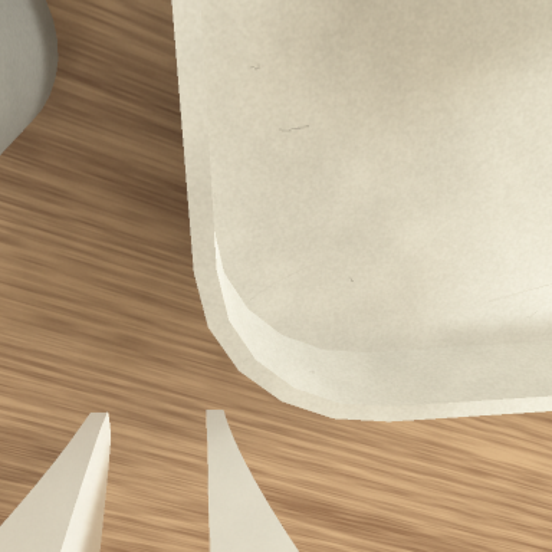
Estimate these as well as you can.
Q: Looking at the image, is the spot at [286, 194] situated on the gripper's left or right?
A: right
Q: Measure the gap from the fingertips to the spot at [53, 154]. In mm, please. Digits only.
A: 61
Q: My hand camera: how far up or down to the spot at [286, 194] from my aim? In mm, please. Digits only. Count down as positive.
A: -48
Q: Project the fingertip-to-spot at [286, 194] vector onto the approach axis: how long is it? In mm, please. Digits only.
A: 14
